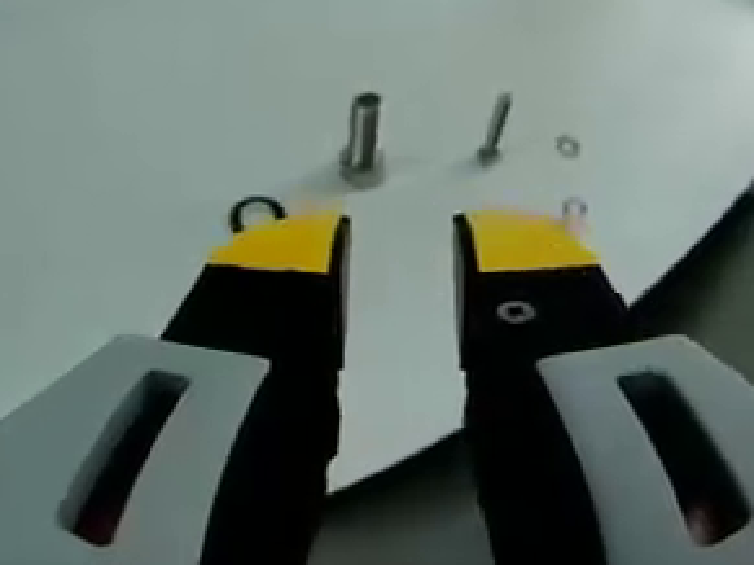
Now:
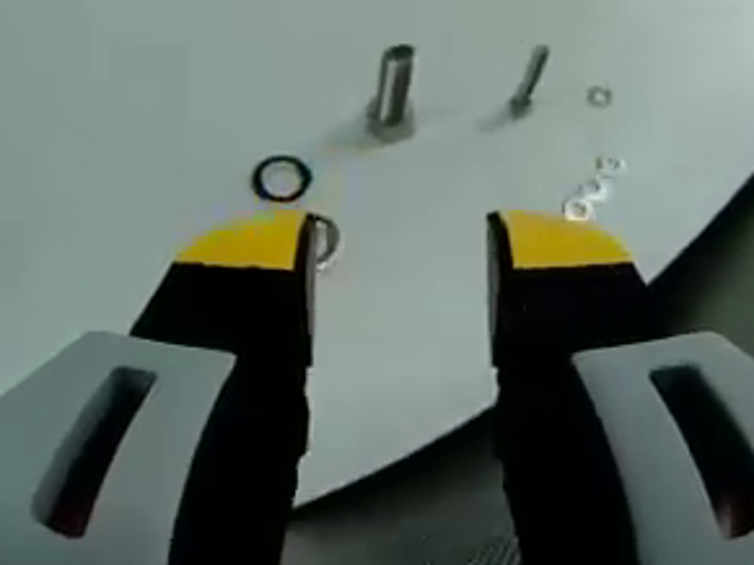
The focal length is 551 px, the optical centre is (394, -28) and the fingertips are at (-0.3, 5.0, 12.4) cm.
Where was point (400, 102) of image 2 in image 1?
[369, 148]
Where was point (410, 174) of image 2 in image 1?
[381, 217]
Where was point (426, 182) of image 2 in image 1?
[396, 224]
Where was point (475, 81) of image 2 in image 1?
[445, 133]
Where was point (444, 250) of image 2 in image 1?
[412, 285]
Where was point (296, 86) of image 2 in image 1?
[274, 133]
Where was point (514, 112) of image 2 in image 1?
[482, 161]
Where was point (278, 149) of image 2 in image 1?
[255, 190]
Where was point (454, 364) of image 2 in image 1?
[422, 390]
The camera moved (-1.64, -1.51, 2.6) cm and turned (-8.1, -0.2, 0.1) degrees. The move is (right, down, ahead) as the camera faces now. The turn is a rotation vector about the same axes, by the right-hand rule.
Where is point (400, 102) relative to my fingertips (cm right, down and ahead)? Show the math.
Same point in image 1: (369, 148)
Lens distortion: too large to triangulate
Depth ≈ 32.3 cm
Right of the camera = (x − centre x) × depth ÷ focal length = (400 − 394) × 32.3 ÷ 551 = 0.4 cm
Down from the camera = (y − centre y) × depth ÷ focal length = (102 − (-28)) × 32.3 ÷ 551 = 7.6 cm
Offset = (right, down, depth) − fingertips = (0.4, 7.6, 32.3) − (-0.3, 5.0, 12.4) = (0.7, 2.6, 19.9) cm
Between the fingers? no
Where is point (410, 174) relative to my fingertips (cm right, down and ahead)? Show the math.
Same point in image 1: (381, 217)
Lens distortion: too large to triangulate
Depth ≈ 31.7 cm
Right of the camera ≈ 1.0 cm
Down from the camera ≈ 12.2 cm
Offset = (right, down, depth) − fingertips = (1.0, 12.2, 31.7) − (-0.3, 5.0, 12.4) = (1.3, 7.2, 19.3) cm
Between the fingers? no
